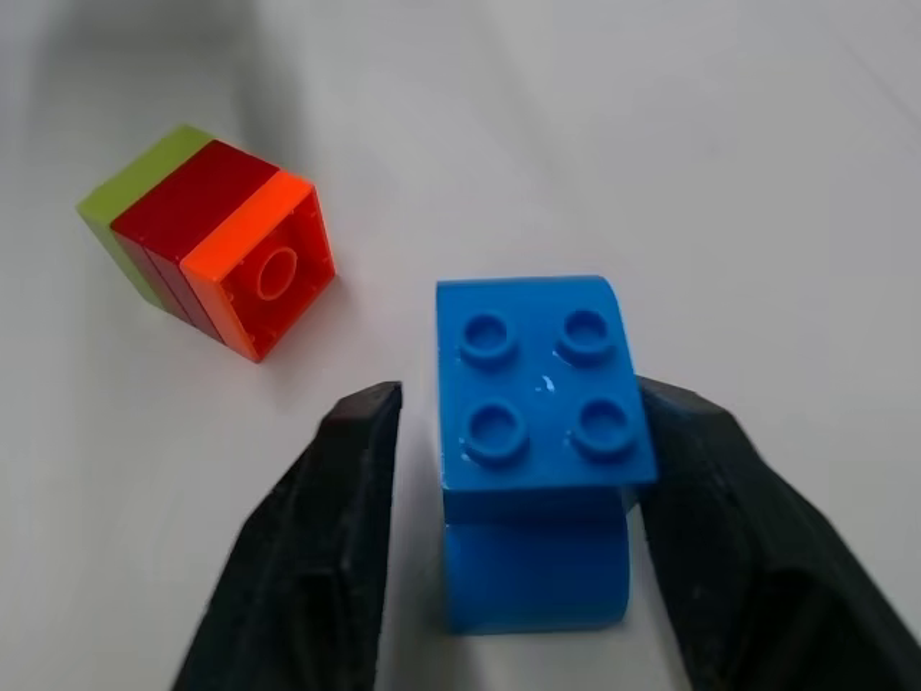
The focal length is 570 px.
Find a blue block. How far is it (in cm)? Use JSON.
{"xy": [544, 435], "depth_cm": 8.2}
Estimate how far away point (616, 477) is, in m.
0.079
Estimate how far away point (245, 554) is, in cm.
6.6
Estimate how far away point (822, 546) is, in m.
0.063
